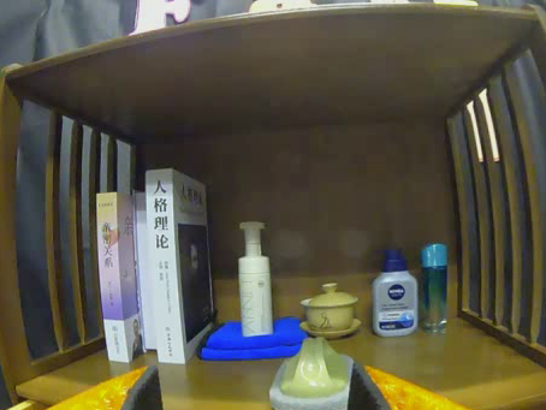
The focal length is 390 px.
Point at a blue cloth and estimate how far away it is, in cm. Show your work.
Pixel: (227, 348)
Edge pixels: (203, 343), (304, 335)
Apparent size = √((304 − 203)² + (343 − 335)²) = 101 px
Real size ≈ 12.6 cm
Depth = focal length × real size ÷ apparent size = 390 × 12.6 ÷ 101 = 48.7 cm
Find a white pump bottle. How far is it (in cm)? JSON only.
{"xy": [254, 269], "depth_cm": 53.0}
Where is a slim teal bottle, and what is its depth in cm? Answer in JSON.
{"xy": [435, 254], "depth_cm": 50.3}
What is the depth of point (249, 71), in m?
0.402
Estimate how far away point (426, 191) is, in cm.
59.9
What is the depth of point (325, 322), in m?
0.520
